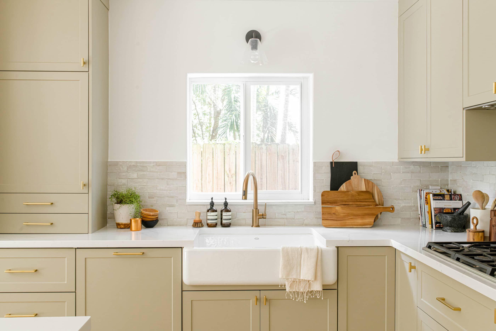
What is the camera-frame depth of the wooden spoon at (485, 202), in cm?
214.3
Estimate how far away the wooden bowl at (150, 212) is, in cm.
243.9
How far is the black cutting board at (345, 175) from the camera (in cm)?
256.6
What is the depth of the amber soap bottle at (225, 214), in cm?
246.5
